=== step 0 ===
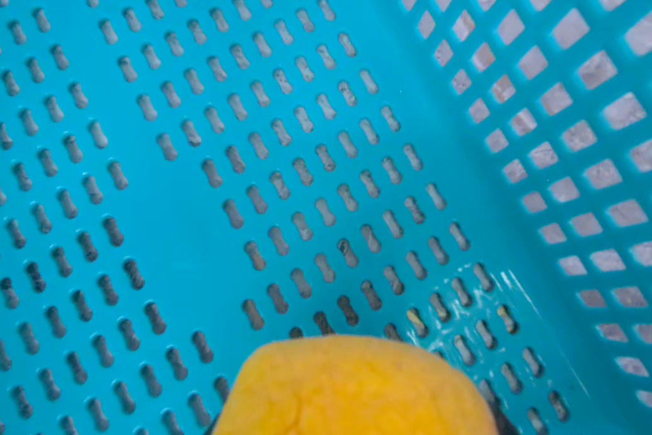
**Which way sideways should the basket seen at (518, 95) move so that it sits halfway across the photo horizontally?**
left

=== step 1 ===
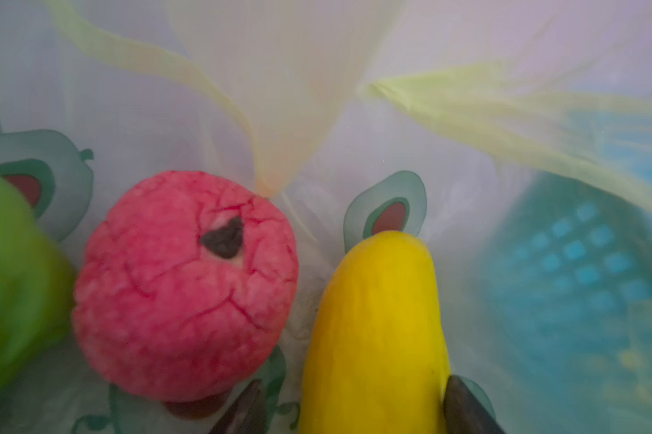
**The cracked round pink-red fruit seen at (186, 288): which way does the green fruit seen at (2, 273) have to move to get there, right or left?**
right

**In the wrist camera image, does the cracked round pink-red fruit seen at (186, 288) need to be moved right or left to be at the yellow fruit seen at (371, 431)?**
right

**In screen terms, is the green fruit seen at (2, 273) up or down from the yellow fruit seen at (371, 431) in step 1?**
up

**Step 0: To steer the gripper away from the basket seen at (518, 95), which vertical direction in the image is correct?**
down

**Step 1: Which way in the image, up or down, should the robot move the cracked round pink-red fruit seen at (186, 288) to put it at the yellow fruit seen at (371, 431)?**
down

